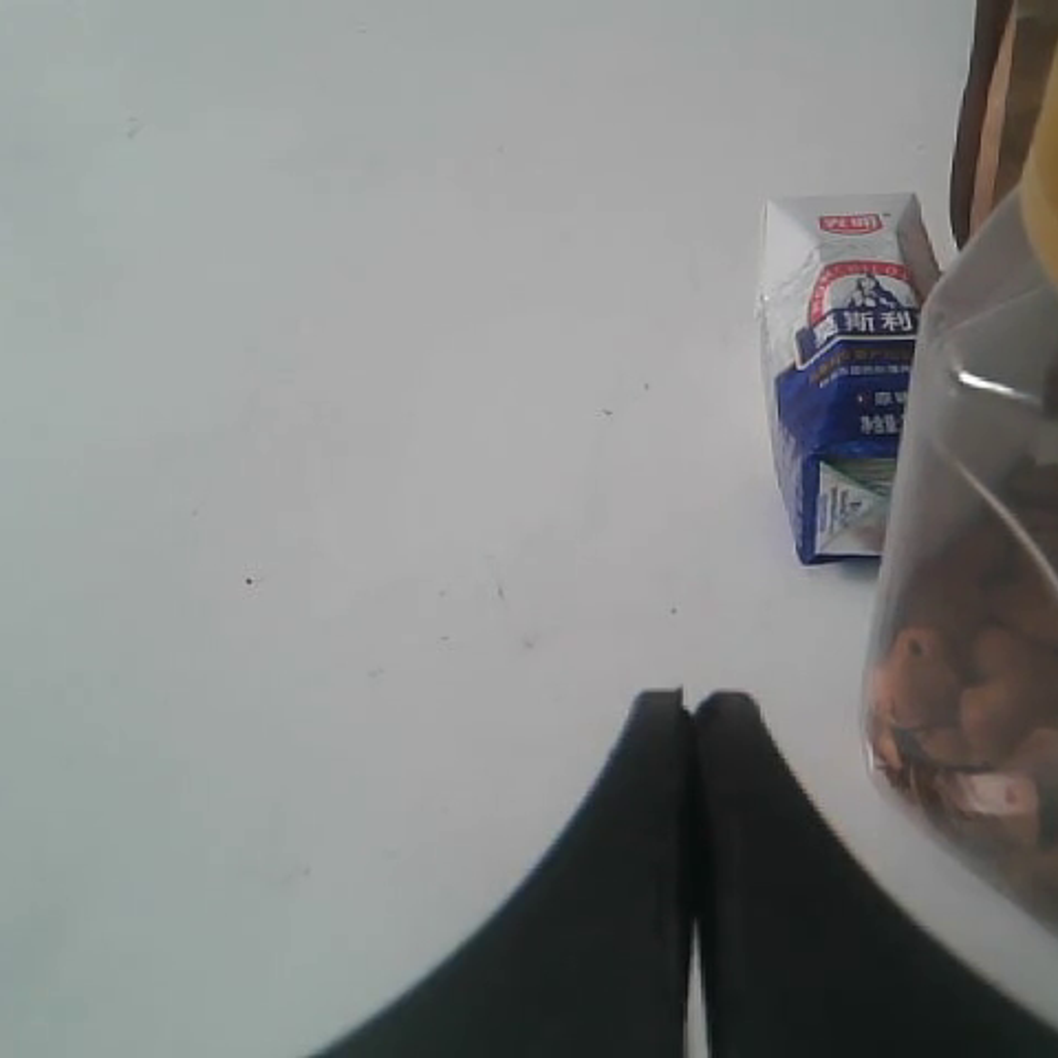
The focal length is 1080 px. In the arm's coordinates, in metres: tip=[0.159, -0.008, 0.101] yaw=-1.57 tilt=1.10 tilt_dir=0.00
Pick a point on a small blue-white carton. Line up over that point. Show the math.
Small blue-white carton: pixel (845, 375)
Spot straight below the gripper: (690, 1052)
Offset right in the picture ≈ 0.037 m
Offset up in the picture ≈ 0.131 m
Picture right, in the arm's axes = (cos(yaw), sin(yaw)) = (cos(-1.57), sin(-1.57)) = (0.001, -1.000)
Picture up, in the arm's axes = (-sin(yaw), cos(yaw)) = (1.000, 0.001)
Move = offset right × picture right + offset up × picture up = 0.037 × (0.001, -1.000) + 0.131 × (1.000, 0.001) = (0.131, -0.037) m
Goal = tip + move = (0.159, -0.008) + (0.131, -0.037) = (0.290, -0.045) m
Length of the move = √(0.131² + (-0.037)²) = 0.136 m
Lined up already (within 0.02 m)? 0.136 ≥ 0.02, so no
